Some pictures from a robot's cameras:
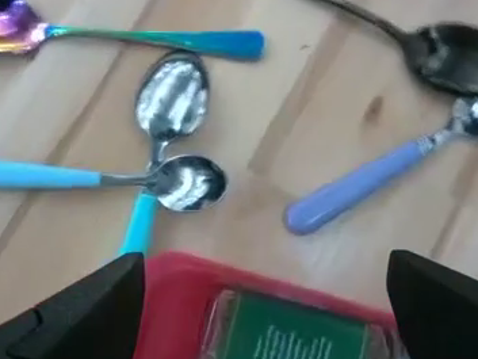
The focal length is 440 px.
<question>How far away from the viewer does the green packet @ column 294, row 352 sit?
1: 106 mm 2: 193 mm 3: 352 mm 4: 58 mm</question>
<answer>2: 193 mm</answer>
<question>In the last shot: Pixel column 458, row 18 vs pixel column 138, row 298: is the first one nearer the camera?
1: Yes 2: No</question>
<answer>2: No</answer>
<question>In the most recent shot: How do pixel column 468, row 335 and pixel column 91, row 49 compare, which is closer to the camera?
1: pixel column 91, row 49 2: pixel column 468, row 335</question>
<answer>2: pixel column 468, row 335</answer>
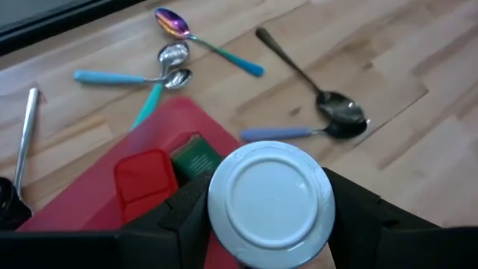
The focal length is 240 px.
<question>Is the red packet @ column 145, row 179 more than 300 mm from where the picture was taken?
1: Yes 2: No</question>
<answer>2: No</answer>
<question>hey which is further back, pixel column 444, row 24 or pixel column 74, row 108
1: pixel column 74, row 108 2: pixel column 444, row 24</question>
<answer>2: pixel column 444, row 24</answer>
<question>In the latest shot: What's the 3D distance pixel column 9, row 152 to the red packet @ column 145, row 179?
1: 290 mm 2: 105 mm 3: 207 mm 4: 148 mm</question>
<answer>3: 207 mm</answer>
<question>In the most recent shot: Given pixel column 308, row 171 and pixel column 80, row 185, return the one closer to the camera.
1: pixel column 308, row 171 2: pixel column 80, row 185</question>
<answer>1: pixel column 308, row 171</answer>
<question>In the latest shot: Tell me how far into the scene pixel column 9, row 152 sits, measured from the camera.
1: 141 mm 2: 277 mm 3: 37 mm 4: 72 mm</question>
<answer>2: 277 mm</answer>
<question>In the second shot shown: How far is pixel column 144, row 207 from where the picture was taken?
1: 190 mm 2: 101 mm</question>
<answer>1: 190 mm</answer>
